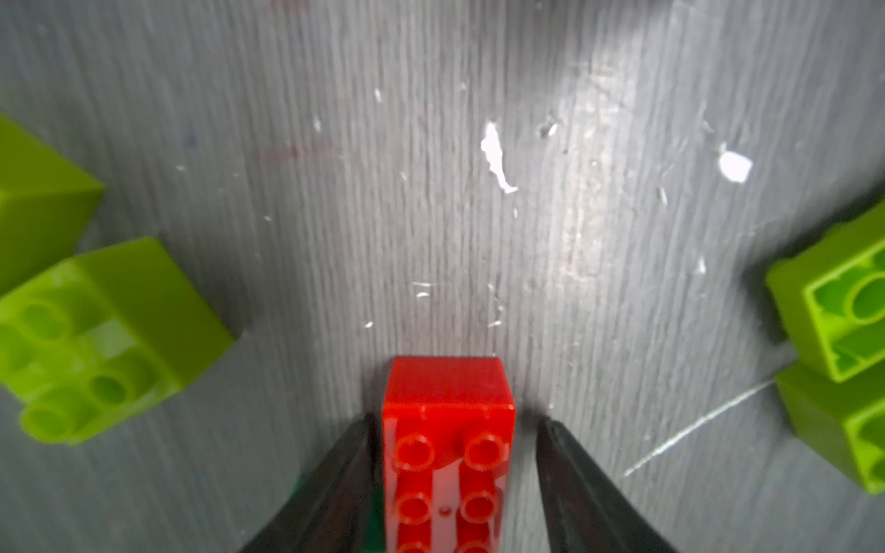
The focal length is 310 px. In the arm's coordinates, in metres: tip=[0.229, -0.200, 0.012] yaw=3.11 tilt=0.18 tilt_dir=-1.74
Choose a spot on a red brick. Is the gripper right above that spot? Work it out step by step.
Red brick: at (447, 455)
Spot straight below the gripper: (450, 441)
Error right in the picture ≈ -0.001 m
Error up in the picture ≈ 0.015 m, ignoring height (the point only appears below the landing spot because of the viewpoint)
Picture right, in the arm's axes = (cos(yaw), sin(yaw)) = (cos(3.11), sin(3.11)) = (-1.000, 0.032)
Picture up, in the arm's axes = (-sin(yaw), cos(yaw)) = (-0.032, -1.000)
Move = error right · picture right + error up · picture up = -0.001 · (-1.000, 0.032) + 0.015 · (-0.032, -1.000) = (0.001, -0.015) m
Target = tip + move = (0.229, -0.200) + (0.001, -0.015) = (0.230, -0.215) m
Length of the move = √(0.001² + (-0.015)²) = 0.015 m
Lined up (within 0.02 m)? 0.015 < 0.02, so yes
